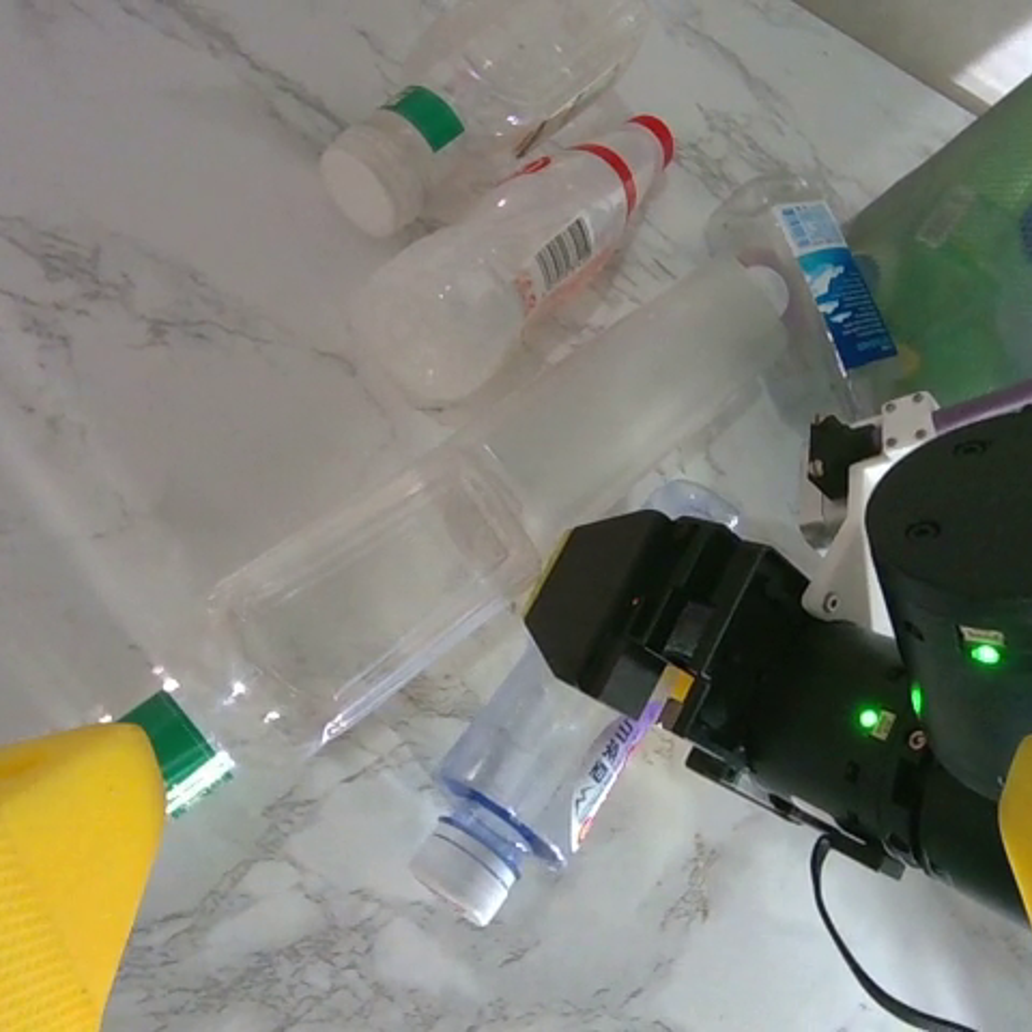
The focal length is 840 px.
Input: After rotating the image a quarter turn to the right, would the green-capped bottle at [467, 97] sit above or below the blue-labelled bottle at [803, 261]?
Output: above
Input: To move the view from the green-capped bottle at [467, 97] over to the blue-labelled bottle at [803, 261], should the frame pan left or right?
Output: right
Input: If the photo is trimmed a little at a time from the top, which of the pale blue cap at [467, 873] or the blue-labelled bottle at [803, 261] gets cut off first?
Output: the blue-labelled bottle
